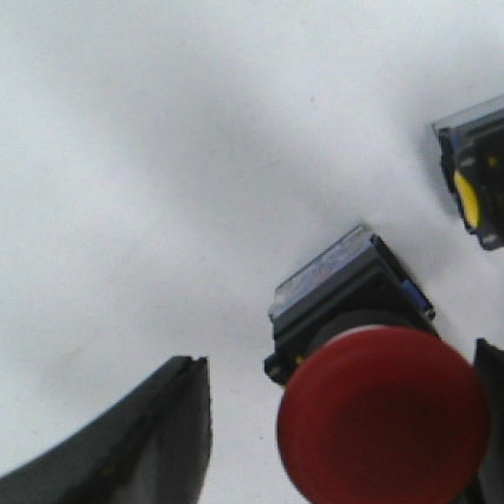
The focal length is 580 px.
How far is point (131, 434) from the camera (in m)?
0.086
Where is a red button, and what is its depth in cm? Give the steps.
Pixel: (384, 414)
Edges: (278, 426), (487, 426)
Apparent size = 487 - 278 = 209 px
Physical size ~ 3.7 cm
Distance from the camera = focal length * physical size / apparent size = 580 * 3.7 / 209 = 10.3 cm
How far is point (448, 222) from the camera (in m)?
0.171
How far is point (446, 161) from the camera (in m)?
0.154
